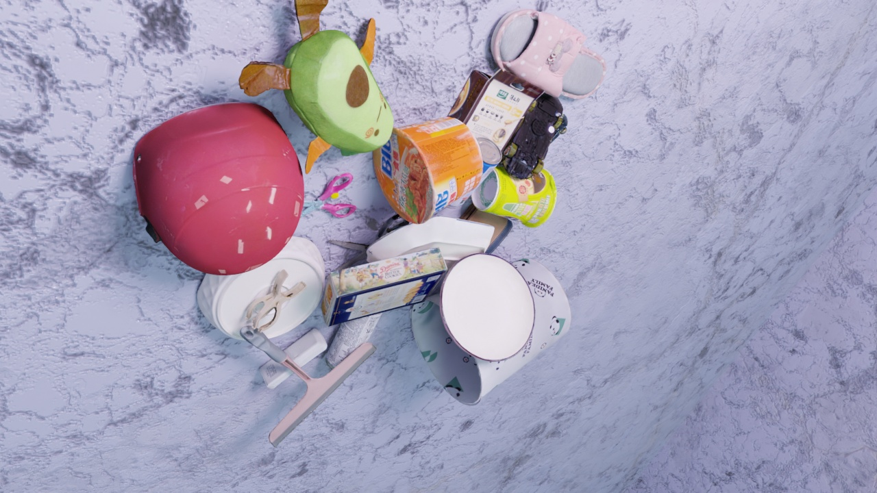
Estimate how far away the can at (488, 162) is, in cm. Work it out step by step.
Opposite edges: (485, 137), (459, 205)
Actual span ≈ 11.9 cm
Span in the image = √((485 − 459)² + (205 − 137)²) = 73 px
Focal length ≈ 630 px
Distance = focal length × actual span / span in the image = 630 × 11.9 / 73 = 102.7 cm
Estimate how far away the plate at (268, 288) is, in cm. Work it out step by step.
Opposite edges: (202, 313), (323, 260)
Actual span ≈ 21.0 cm
Span in the image = √((323 − 202)² + (313 − 260)²) = 132 px
Distance = focal length × actual span / span in the image = 630 × 21.0 / 132 = 100.2 cm
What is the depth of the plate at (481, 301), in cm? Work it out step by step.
Opposite edges: (487, 253), (487, 360)
Actual span ≈ 18.8 cm
Span in the image = 360 − 253 = 107 px
Distance = focal length × actual span / span in the image = 630 × 18.8 / 107 = 110.7 cm
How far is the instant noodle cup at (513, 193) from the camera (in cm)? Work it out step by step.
Opposite edges: (471, 197), (556, 197)
Actual span ≈ 15.2 cm
Span in the image = 556 − 471 = 85 px
Distance = focal length × actual span / span in the image = 630 × 15.2 / 85 = 112.7 cm
